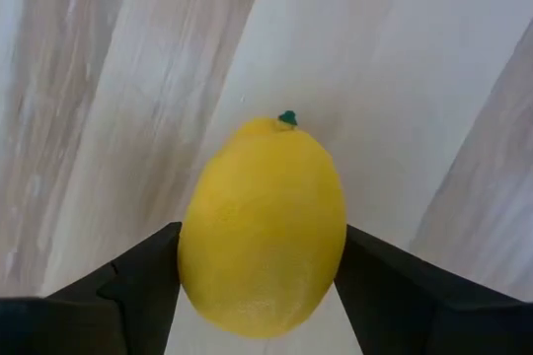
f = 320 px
How much space is there between your fingertips and the smooth yellow toy lemon? [m]

0.030 m

